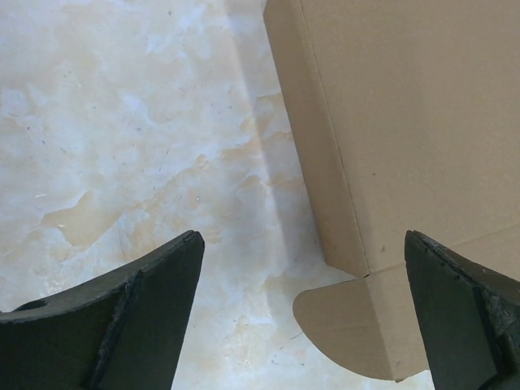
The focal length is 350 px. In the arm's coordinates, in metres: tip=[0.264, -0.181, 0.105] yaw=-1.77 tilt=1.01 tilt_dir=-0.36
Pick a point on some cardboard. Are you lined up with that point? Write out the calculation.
Cardboard: pixel (462, 101)
Going straight down, the gripper lands at: (268, 238)
Offset right in the picture ≈ 0.107 m
Offset up in the picture ≈ 0.082 m
Picture right, in the arm's axes = (cos(yaw), sin(yaw)) = (cos(-1.77), sin(-1.77)) = (-0.198, -0.980)
Picture up, in the arm's axes = (-sin(yaw), cos(yaw)) = (0.980, -0.198)
Move = offset right × picture right + offset up × picture up = 0.107 × (-0.198, -0.980) + 0.082 × (0.980, -0.198) = (0.059, -0.121) m
Target = tip + move = (0.264, -0.181) + (0.059, -0.121) = (0.323, -0.302) m
Distance to move = √(0.059² + (-0.121)²) = 0.135 m
Lined up (within 0.02 m)? 0.135 ≥ 0.02, so no
